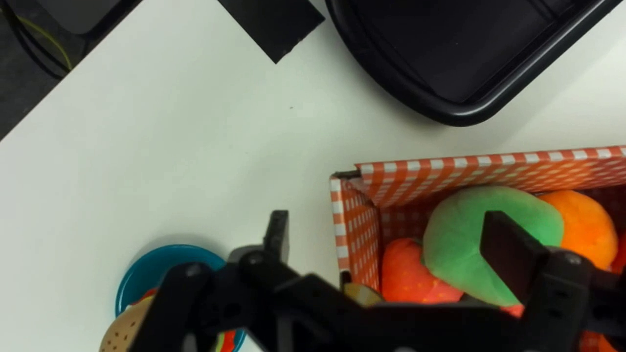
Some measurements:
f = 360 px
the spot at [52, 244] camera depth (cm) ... 28
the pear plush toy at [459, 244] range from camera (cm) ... 18
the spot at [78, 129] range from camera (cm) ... 28
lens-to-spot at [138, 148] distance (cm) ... 27
